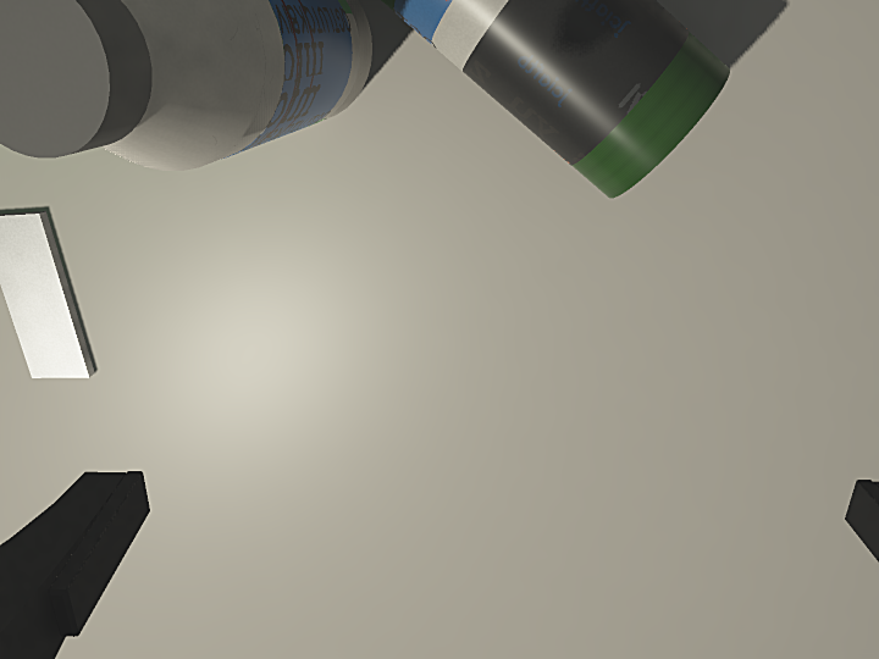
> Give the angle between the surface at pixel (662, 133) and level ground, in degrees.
~1 degree
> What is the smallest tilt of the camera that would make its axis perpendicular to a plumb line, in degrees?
~65 degrees
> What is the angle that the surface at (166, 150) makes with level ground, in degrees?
~66 degrees
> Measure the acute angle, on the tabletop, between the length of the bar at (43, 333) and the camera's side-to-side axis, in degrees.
~85 degrees
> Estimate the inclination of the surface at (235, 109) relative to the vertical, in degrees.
~24 degrees
